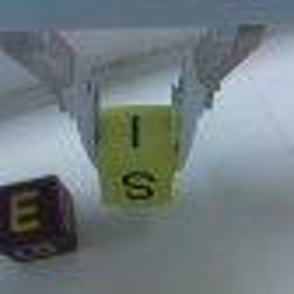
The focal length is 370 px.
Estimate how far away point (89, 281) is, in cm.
19.9
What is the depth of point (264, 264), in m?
0.196
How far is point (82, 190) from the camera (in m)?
0.228
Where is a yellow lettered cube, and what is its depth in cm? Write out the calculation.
Pixel: (138, 152)
Endpoints: (99, 155), (173, 155)
Apparent size = 173 − 99 = 74 px
True size ≈ 3.5 cm
Depth = focal length × true size / apparent size = 370 × 3.5 / 74 = 17.5 cm
